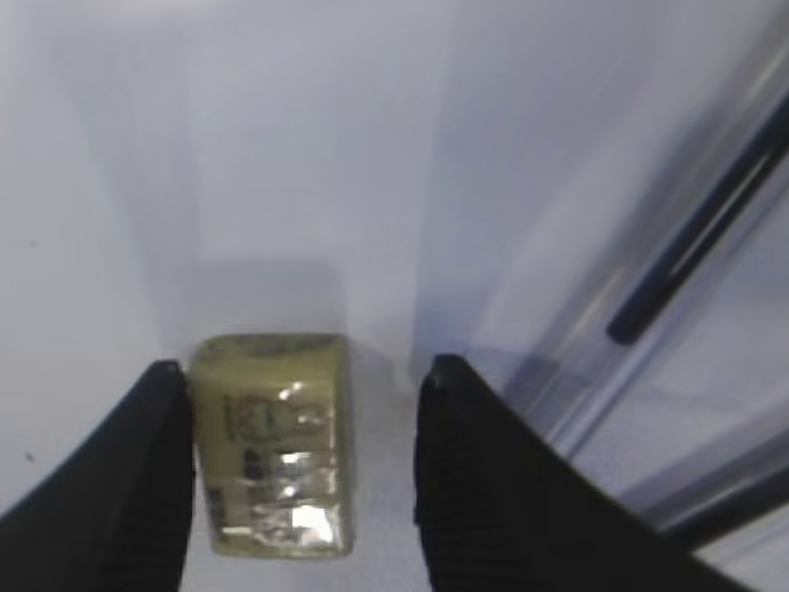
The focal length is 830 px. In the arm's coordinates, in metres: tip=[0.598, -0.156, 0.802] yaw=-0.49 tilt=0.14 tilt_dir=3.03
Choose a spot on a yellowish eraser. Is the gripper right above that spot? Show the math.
Yellowish eraser: pixel (271, 448)
Where the gripper would land: (298, 382)
Error right in the image ≈ -0.004 m
Error up in the image ≈ -0.008 m
Image right, in the arm's axes = (cos(yaw), sin(yaw)) = (cos(-0.49), sin(-0.49)) = (0.882, -0.471)
Image up, in the arm's axes = (-sin(yaw), cos(yaw)) = (0.471, 0.882)
Move = error right * image right + error up * image up = -0.004 * (0.882, -0.471) + (-0.008) * (0.471, 0.882) = (-0.007, -0.005) m
Goal = tip + move = (0.598, -0.156) + (-0.007, -0.005) = (0.591, -0.161) m
Distance to move = sqrt((-0.007)^2 + (-0.005)^2) = 0.009 m
Lined up (within 0.02 m)? 0.009 < 0.02, so yes
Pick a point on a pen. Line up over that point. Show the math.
Pen: pixel (720, 216)
Where the gripper would land: (298, 382)
Error right in the image ≈ 0.055 m
Error up in the image ≈ 0.027 m
Image right, in the arm's axes = (cos(yaw), sin(yaw)) = (cos(-0.49), sin(-0.49)) = (0.882, -0.471)
Image up, in the arm's axes = (-sin(yaw), cos(yaw)) = (0.471, 0.882)
Move = error right * image right + error up * image up = 0.055 * (0.882, -0.471) + 0.027 * (0.471, 0.882) = (0.061, -0.002) m
Goal = tip + move = (0.598, -0.156) + (0.061, -0.002) = (0.659, -0.158) m
Distance to move = sqrt(0.061^2 + (-0.002)^2) = 0.061 m
Lined up before moving (within 0.02 m)? 0.061 >= 0.02, so no
